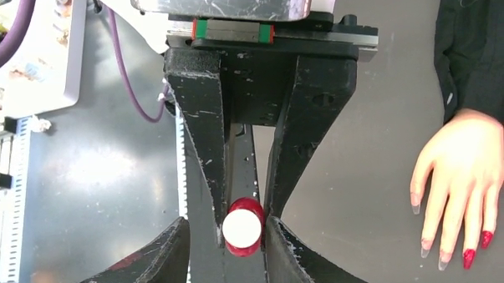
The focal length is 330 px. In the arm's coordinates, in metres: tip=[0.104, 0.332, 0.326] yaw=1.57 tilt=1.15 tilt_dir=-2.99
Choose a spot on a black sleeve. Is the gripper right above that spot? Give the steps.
Black sleeve: at (469, 26)
Where the gripper would land: (237, 227)
Error right in the picture ≈ 0.220 m
Error up in the picture ≈ 0.268 m
Picture right, in the arm's axes = (cos(yaw), sin(yaw)) = (cos(1.57), sin(1.57)) = (0.001, 1.000)
Picture up, in the arm's axes = (-sin(yaw), cos(yaw)) = (-1.000, 0.001)
Move = error right · picture right + error up · picture up = 0.220 · (0.001, 1.000) + 0.268 · (-1.000, 0.001) = (-0.268, 0.220) m
New position = tip + move = (0.104, 0.332) + (-0.268, 0.220) = (-0.164, 0.552) m
Length of the move = √((-0.268)² + 0.220²) = 0.347 m
Lined up (within 0.02 m)? 0.347 ≥ 0.02, so no
